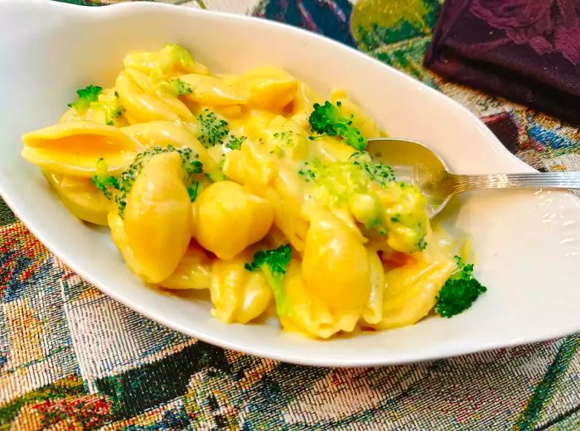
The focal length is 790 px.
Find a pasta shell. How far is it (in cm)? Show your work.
Location: (79, 148)
Edges: (23, 148), (139, 148)
Apparent size = 139 - 23 = 116 px
Physical size ≈ 3.9 cm
Depth = focal length * physical size / apparent size = 790 * 3.9 / 116 = 26.6 cm
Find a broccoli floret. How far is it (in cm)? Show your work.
Location: (274, 272)
Edges: (268, 250), (283, 315)
Apparent size = sqrt((283 - 268)^2 + (315 - 250)^2) = 67 px
Physical size ≈ 2.2 cm
Depth = focal length * physical size / apparent size = 790 * 2.2 / 67 = 25.9 cm
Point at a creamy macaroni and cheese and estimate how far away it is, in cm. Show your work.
Location: (248, 196)
Edges: (62, 117), (443, 282)
Apparent size = sqrt((443 - 62)^2 + (282 - 117)^2) = 415 px
Physical size ≈ 13.8 cm
Depth = focal length * physical size / apparent size = 790 * 13.8 / 415 = 26.3 cm
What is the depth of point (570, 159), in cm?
33.0
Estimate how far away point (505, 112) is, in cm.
34.1
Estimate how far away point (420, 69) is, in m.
0.353
